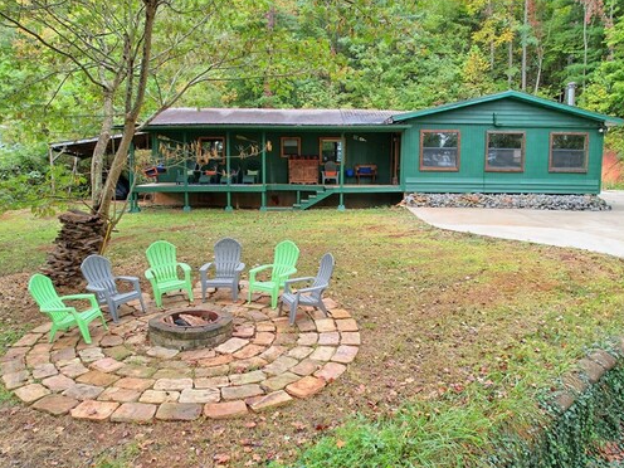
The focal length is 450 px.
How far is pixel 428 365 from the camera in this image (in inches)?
131

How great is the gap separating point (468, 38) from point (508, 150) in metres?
17.1

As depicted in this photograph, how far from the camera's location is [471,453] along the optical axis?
90.8 inches

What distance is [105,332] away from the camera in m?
3.91

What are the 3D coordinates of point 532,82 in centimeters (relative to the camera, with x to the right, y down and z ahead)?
(1321, -907, 2656)

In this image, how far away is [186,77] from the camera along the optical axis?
846 cm

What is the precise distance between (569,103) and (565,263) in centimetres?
1267

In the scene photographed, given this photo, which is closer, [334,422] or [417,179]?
[334,422]

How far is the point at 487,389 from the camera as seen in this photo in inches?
116

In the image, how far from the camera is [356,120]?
44.1 feet

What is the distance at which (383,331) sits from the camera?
157 inches

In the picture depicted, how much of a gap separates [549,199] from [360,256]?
892 cm

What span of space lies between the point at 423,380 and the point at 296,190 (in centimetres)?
1083

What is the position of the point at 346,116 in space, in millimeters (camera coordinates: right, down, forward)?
(1092, -3702, 14041)

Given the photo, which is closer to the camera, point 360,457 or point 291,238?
point 360,457

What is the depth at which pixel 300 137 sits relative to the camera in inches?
563

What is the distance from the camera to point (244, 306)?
4532mm

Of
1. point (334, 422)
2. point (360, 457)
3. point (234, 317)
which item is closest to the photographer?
point (360, 457)

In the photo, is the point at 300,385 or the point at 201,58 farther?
the point at 201,58

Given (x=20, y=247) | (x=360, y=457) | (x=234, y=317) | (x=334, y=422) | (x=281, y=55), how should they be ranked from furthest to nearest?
1. (x=20, y=247)
2. (x=281, y=55)
3. (x=234, y=317)
4. (x=334, y=422)
5. (x=360, y=457)

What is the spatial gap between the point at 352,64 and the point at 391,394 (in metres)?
24.8

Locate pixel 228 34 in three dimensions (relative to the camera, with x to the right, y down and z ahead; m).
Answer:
(-1.19, -2.85, 6.39)

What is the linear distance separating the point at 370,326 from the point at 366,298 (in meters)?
0.78
